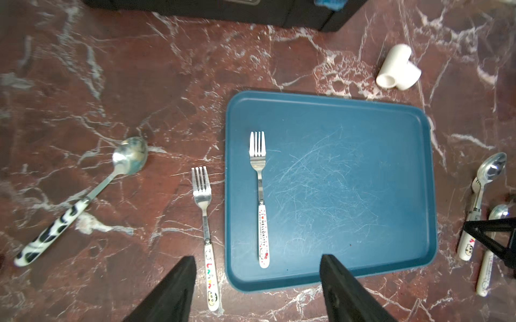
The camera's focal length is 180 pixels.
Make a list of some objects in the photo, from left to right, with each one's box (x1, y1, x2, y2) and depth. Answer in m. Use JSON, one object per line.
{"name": "silver spoon", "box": [14, 137, 148, 267], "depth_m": 0.215}
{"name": "fork with white handle", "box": [192, 166, 220, 311], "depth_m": 0.253}
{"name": "blue tray", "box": [225, 91, 437, 292], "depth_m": 0.302}
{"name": "fork with white handle", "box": [249, 132, 270, 268], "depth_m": 0.265}
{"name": "white plastic pipe fitting", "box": [376, 44, 421, 90], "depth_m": 0.308}

